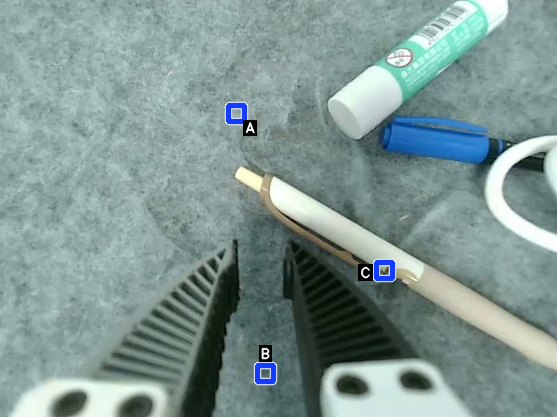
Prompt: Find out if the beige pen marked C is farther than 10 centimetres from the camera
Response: Yes

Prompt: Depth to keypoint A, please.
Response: 17.2 centimetres

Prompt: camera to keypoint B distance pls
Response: 14.8 centimetres

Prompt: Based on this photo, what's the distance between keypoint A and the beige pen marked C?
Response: 9.0 centimetres

